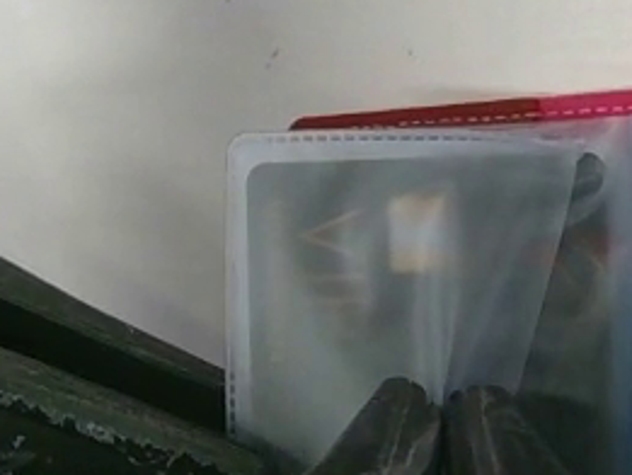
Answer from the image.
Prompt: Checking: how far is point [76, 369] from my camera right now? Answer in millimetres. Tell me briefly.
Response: Roughly 169 mm from the viewpoint.

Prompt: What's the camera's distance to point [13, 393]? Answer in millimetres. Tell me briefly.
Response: Approximately 145 mm.

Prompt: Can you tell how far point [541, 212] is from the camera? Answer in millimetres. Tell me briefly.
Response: Estimated at 147 mm.

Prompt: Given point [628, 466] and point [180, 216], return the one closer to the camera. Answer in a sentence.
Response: Point [628, 466] is nearer.

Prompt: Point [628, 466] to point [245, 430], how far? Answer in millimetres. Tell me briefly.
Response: Just about 56 mm.

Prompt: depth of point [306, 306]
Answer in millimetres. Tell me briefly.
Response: Roughly 156 mm.

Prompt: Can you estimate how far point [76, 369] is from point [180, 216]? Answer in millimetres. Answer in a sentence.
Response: It comes to 71 mm.

